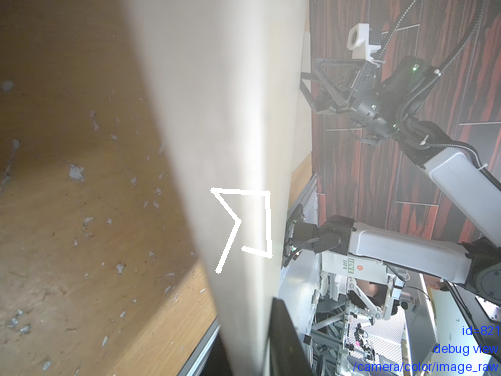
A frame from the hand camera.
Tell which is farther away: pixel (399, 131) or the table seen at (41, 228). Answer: pixel (399, 131)
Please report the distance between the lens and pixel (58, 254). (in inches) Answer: 5.6
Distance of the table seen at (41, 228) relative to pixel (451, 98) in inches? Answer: 30.7
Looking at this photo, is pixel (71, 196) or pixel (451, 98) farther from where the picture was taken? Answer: pixel (451, 98)
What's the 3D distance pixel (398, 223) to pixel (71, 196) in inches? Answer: 33.3
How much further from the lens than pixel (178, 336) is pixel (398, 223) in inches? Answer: 18.1
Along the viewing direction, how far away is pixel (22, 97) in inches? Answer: 4.8
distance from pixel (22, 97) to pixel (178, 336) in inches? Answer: 9.9
